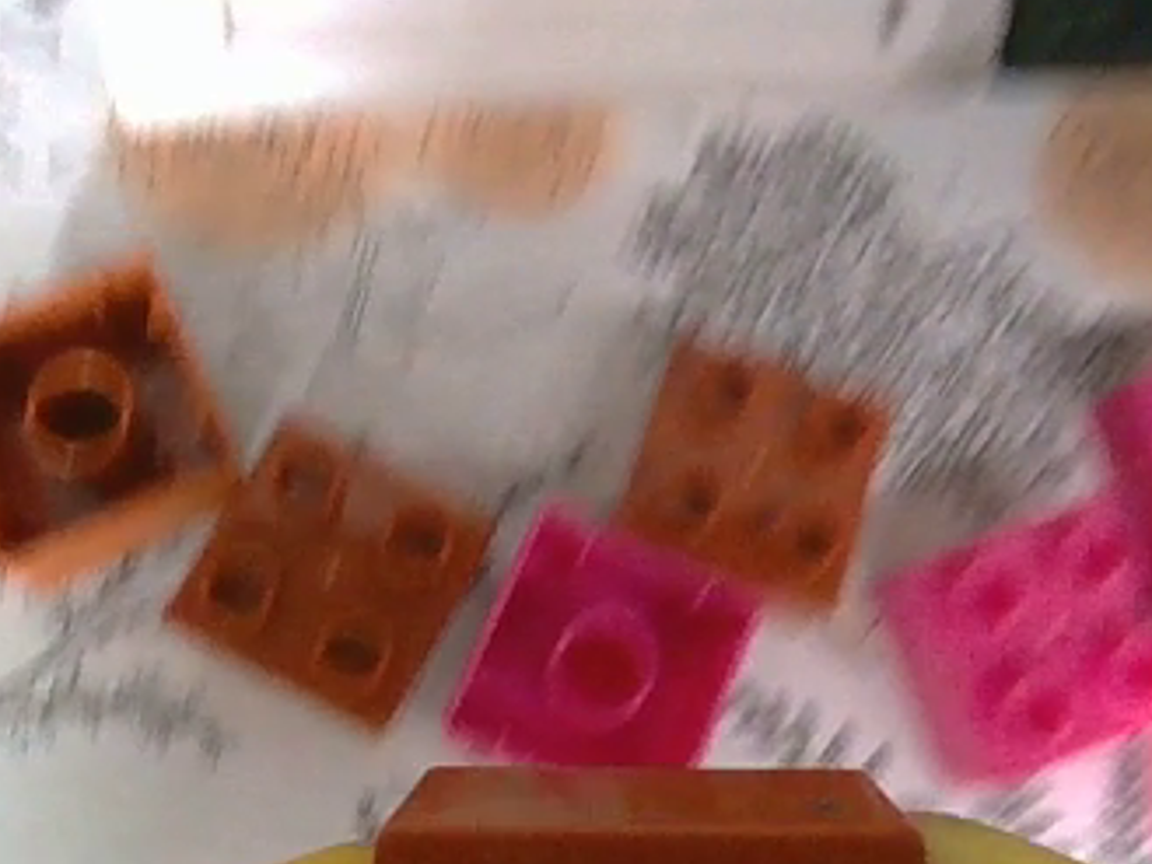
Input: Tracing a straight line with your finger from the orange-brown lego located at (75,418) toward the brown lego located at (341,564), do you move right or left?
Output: right
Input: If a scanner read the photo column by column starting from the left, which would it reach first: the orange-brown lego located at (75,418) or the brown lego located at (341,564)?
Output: the orange-brown lego
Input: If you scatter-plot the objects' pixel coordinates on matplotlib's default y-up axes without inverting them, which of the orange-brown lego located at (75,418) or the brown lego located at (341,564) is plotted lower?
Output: the orange-brown lego
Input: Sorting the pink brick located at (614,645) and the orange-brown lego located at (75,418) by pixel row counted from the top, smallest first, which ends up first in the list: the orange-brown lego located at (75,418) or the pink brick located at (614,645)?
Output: the orange-brown lego
